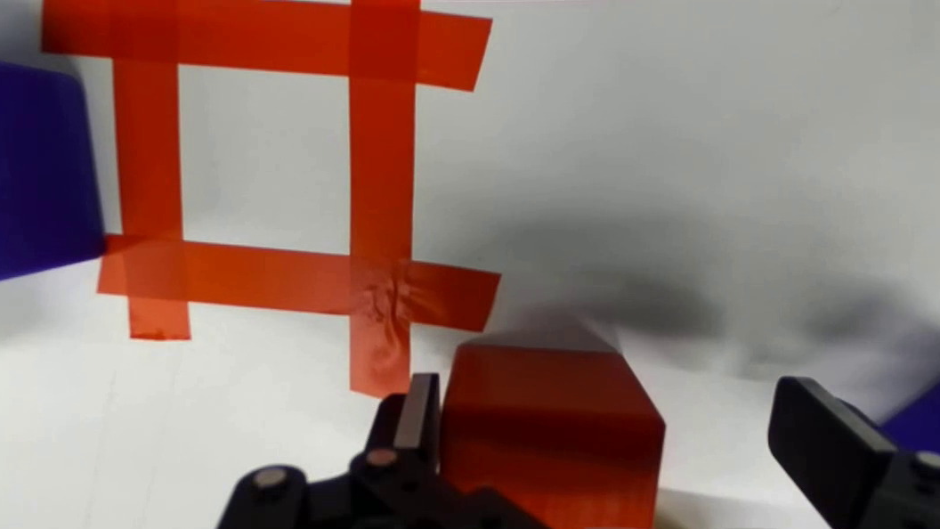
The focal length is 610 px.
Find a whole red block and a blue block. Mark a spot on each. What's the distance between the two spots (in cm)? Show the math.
Whole red block: at (552, 433), depth: about 13.7 cm
Blue block: at (12, 169), depth: about 14.3 cm
Difference across the image: about 14.0 cm
Depth difference = 14.3 - 13.7 = 0.6 cm
Straight-line distance = sqrt(difference across the image^2 + depth difference^2) = sqrt(14.0^2 + 0.6^2) = 14.0 cm
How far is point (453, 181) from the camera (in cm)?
17.0
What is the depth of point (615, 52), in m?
0.16
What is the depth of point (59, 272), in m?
0.18
